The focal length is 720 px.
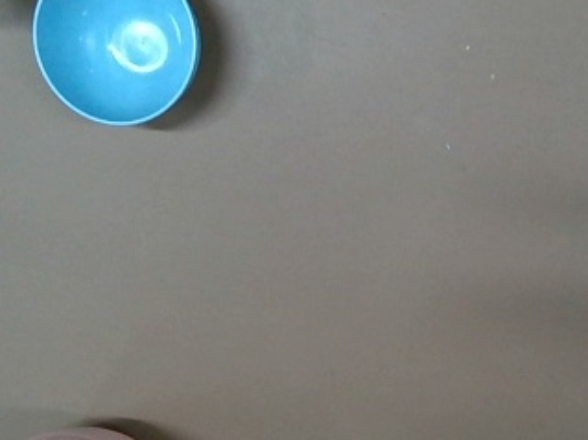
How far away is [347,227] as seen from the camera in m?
0.65

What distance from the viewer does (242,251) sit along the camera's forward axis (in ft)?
2.20

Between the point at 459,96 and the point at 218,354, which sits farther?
the point at 218,354

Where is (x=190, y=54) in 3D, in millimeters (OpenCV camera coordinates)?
(-82, -136, 609)

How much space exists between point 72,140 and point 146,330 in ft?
0.61

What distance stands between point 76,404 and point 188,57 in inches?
14.03

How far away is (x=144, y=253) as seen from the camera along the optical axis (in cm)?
69.1

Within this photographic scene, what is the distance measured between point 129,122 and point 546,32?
1.172 feet

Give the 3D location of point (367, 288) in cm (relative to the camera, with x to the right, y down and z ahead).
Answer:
(6.8, 6.2, 65.1)

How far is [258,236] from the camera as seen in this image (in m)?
0.67

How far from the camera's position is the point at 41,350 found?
2.398 ft

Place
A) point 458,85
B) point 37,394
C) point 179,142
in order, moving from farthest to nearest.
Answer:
point 37,394 > point 179,142 > point 458,85

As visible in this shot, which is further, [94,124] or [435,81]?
[94,124]

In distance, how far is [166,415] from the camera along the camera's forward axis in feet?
2.35

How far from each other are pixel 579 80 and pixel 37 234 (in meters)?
0.51

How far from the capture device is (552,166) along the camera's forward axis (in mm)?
597

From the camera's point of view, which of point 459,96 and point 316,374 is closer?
point 459,96

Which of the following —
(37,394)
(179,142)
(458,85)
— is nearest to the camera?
(458,85)

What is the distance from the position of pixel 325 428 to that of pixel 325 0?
0.39 meters

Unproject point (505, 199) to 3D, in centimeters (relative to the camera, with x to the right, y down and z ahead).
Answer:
(18.6, -1.8, 61.1)

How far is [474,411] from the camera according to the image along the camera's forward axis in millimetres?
650

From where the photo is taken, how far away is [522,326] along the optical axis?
626mm

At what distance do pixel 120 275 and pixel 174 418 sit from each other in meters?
0.15
